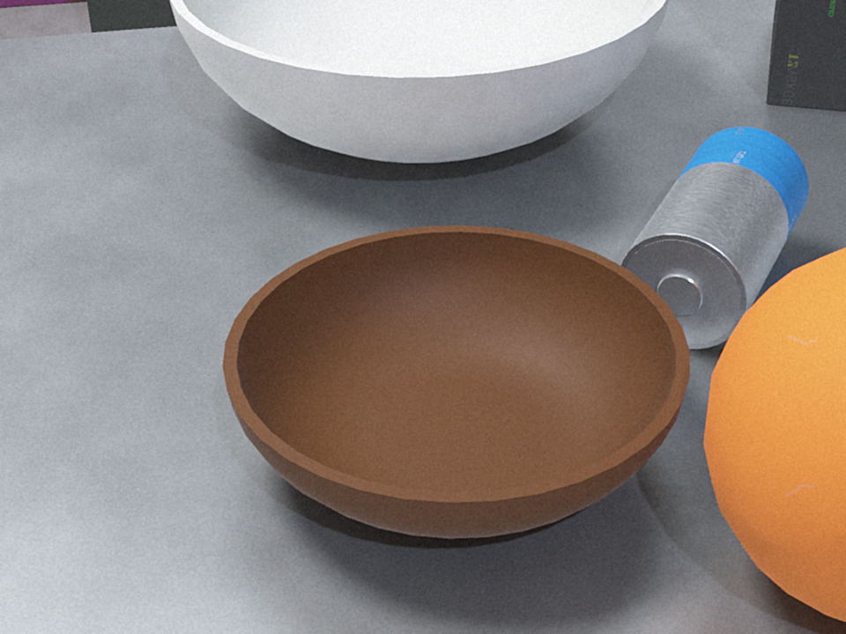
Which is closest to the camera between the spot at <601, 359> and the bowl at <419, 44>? The spot at <601, 359>
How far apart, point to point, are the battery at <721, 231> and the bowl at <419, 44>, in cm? Around 18.5 cm
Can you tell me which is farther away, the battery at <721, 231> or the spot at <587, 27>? The spot at <587, 27>
